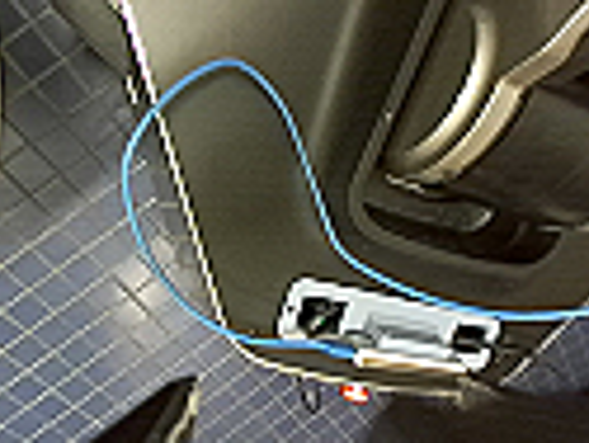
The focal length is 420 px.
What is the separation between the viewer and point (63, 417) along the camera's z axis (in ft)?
2.270

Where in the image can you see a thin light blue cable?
(223, 63)

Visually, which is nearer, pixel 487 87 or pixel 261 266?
pixel 487 87

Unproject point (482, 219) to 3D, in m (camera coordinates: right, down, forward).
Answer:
(0.188, -0.002, 0.440)

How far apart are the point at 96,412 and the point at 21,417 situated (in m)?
0.121

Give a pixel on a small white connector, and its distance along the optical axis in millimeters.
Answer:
(388, 336), 349 millimeters

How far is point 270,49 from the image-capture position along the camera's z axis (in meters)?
0.287

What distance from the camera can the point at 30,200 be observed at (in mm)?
567

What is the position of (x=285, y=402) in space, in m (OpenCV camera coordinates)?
(-0.020, 0.374, 0.861)

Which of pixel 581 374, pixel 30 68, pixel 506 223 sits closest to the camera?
pixel 506 223

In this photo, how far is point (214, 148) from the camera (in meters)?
0.291

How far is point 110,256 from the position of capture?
2.071 ft

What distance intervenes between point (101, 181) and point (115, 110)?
0.338 ft

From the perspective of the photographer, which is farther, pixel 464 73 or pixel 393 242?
pixel 393 242

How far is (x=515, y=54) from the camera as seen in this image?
0.234m

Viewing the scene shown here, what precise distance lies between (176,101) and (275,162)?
8.1 cm

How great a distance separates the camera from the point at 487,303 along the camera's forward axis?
409 mm

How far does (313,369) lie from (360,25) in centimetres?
26.7

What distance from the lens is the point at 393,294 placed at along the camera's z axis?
369mm
